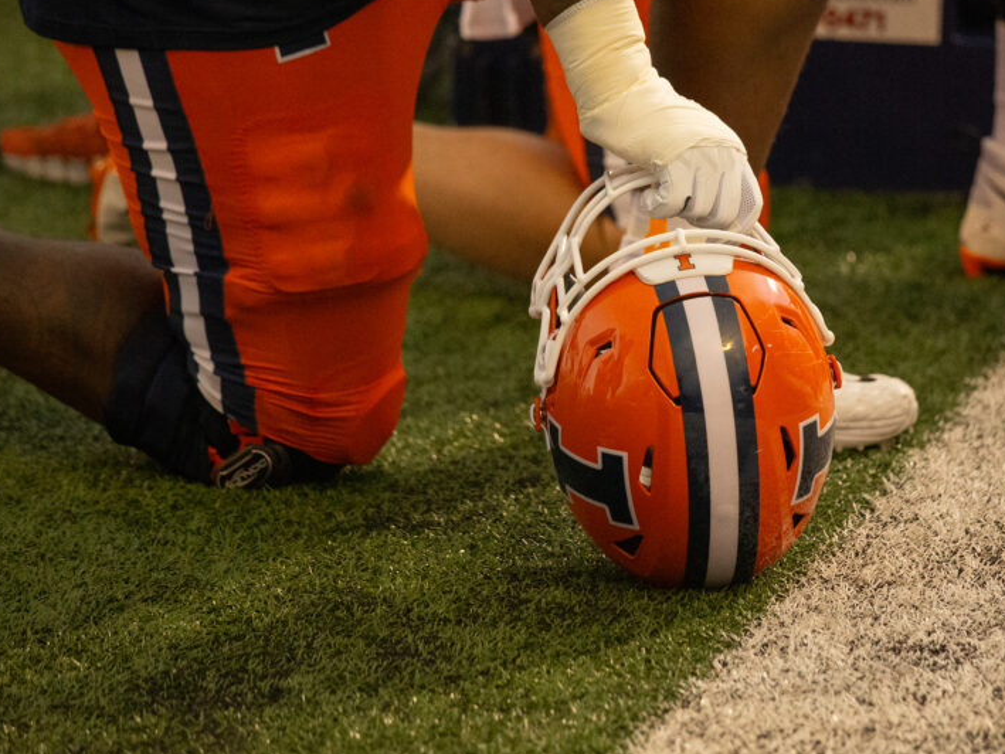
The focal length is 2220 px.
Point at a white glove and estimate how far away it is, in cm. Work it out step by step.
Position in the image: (651, 115)
Opposite edges: (567, 12), (742, 228)
Span in the image = √((742 − 567)² + (228 − 12)²) = 278 px
True span ≈ 19.3 cm
Depth = focal length × true span ÷ span in the image = 2220 × 19.3 ÷ 278 = 154.1 cm
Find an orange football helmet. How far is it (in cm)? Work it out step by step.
Position in the image: (682, 396)
Opposite edges: (618, 172), (736, 581)
Span in the image = √((736 − 618)² + (581 − 172)²) = 426 px
True span ≈ 29.5 cm
Depth = focal length × true span ÷ span in the image = 2220 × 29.5 ÷ 426 = 153.7 cm
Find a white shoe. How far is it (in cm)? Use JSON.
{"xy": [1004, 216], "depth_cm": 227.0}
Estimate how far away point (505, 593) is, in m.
1.608
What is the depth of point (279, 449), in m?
1.776
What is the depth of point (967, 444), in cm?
184.6
